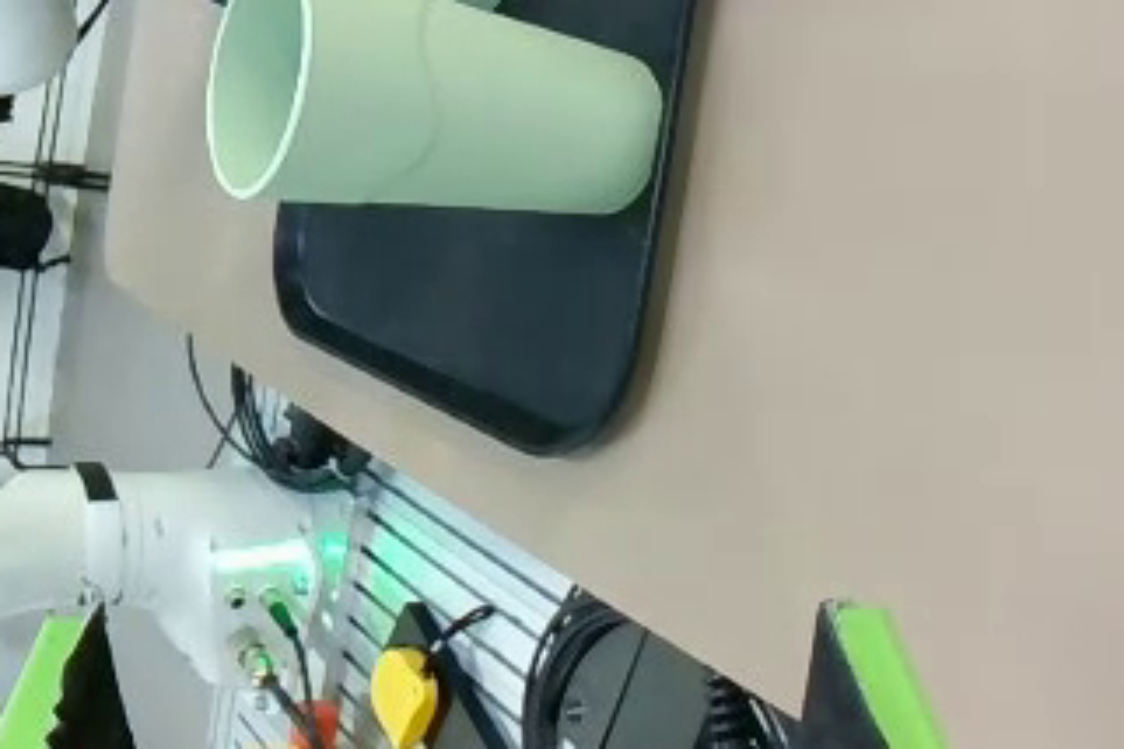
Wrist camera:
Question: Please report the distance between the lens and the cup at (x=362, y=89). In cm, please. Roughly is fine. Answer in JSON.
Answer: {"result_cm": 40}

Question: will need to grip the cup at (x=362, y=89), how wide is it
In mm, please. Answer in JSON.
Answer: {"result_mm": 72}

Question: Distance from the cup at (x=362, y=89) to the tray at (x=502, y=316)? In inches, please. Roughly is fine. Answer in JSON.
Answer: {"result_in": 7}

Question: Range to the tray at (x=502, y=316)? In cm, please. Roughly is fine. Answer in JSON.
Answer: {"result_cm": 57}

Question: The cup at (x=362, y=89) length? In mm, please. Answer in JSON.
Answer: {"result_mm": 170}

